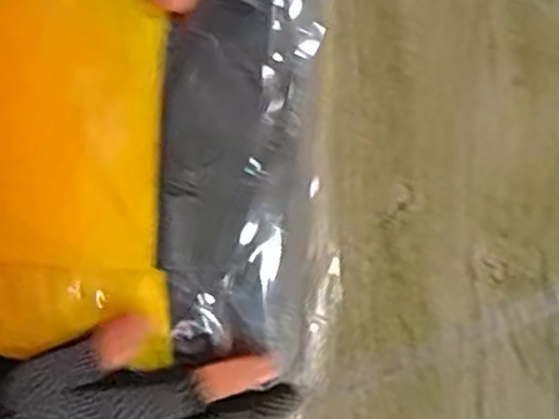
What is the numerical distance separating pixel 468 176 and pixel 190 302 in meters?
0.19

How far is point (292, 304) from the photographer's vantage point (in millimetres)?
401

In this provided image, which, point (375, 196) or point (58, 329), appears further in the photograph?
point (375, 196)

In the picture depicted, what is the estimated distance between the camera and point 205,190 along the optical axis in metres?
0.39

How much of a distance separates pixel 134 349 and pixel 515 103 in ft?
0.87

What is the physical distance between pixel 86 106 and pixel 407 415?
0.783ft

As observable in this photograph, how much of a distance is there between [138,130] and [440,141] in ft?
0.61

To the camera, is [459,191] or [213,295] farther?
[459,191]

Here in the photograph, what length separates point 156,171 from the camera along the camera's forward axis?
389mm

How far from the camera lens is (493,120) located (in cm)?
49.0

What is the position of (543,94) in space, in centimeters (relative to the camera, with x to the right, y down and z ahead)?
(15.4, -6.8, 49.5)

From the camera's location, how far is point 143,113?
388mm

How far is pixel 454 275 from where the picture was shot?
1.544 feet

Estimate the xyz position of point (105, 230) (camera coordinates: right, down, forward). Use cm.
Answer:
(-8.4, 1.0, 38.9)

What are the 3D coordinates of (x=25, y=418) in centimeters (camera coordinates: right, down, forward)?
(-11.8, 9.7, 37.2)

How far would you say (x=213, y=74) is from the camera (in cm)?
38.0

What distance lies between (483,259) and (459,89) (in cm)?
10.1

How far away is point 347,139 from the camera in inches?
18.78

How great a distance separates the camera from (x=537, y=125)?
0.49 m

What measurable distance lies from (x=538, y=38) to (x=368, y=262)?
0.17m

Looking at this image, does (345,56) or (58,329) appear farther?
(345,56)
